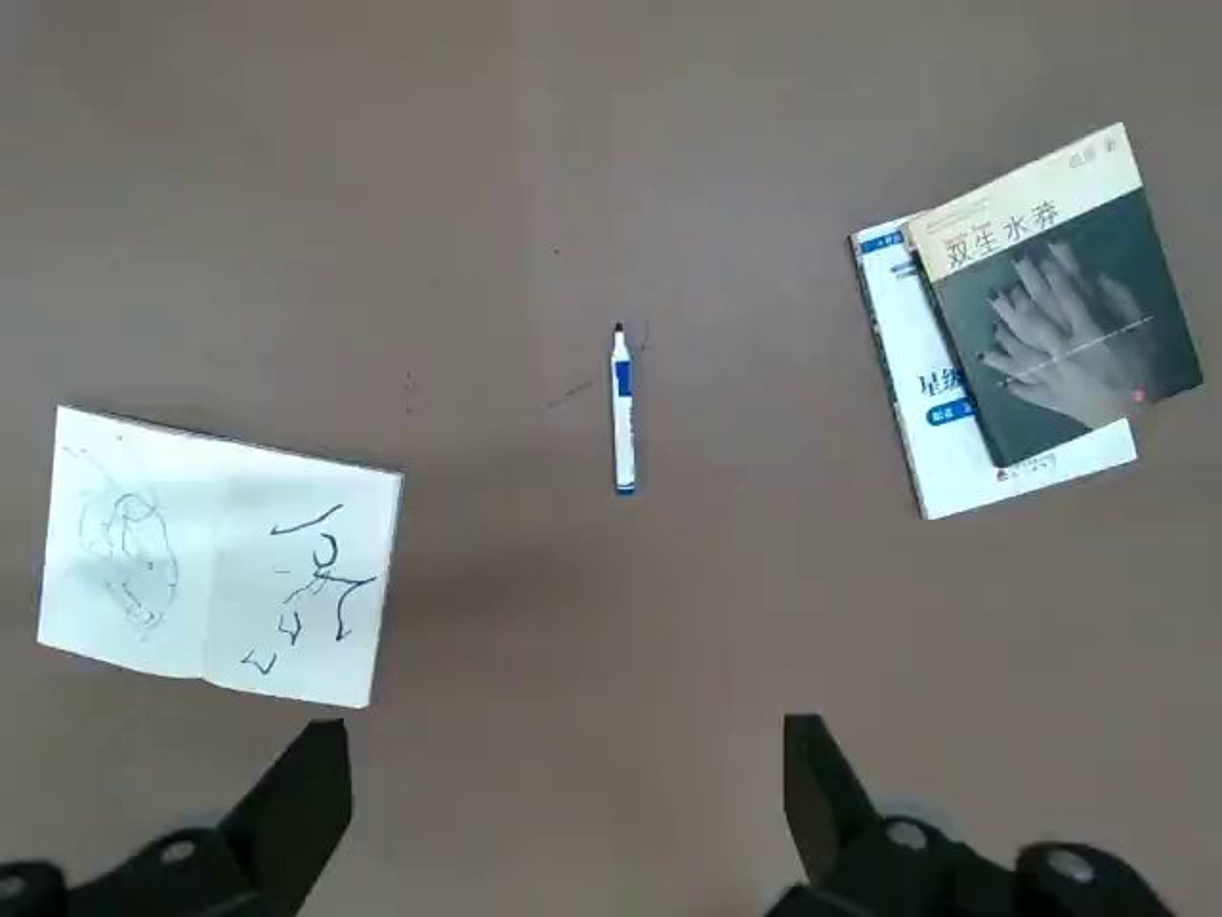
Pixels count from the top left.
What would you say the width of the notebook is (centimetres)? Format: JSON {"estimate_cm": 29.5}
What depth does the camera see the notebook at (centimetres)? Format: JSON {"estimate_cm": 61.9}
depth of the marker
Give it in centimetres. Format: JSON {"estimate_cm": 59.4}
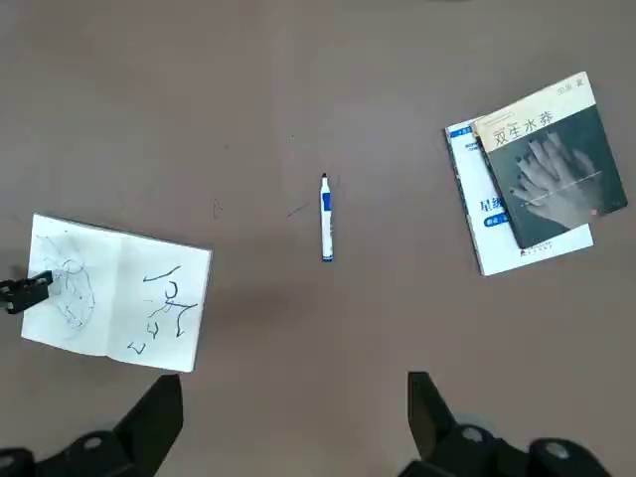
What depth does the camera see the notebook at (centimetres)? Format: JSON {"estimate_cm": 62.1}
